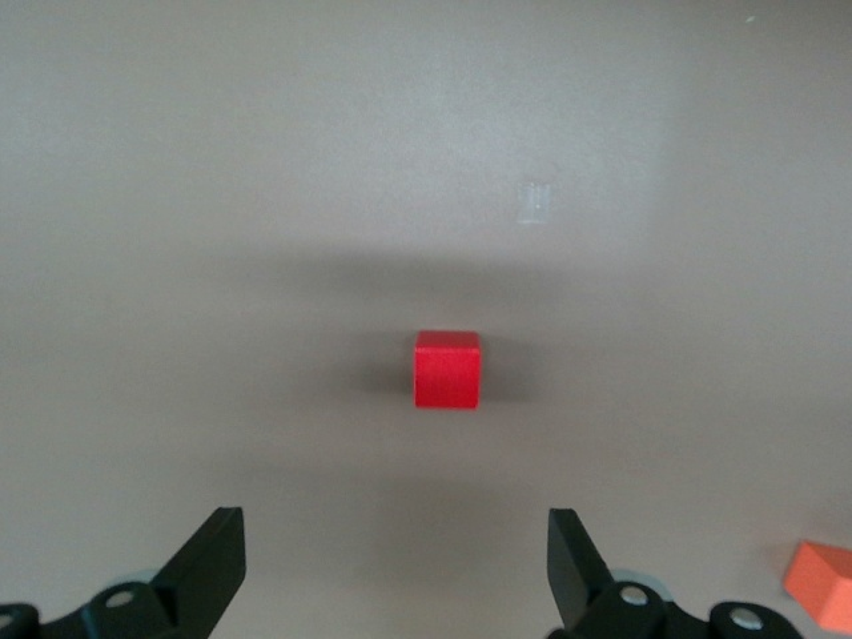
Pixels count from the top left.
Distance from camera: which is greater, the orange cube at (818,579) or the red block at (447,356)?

The orange cube is deeper.

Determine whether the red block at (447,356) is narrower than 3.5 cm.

No.

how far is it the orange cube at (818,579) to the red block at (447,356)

roughly 378 mm

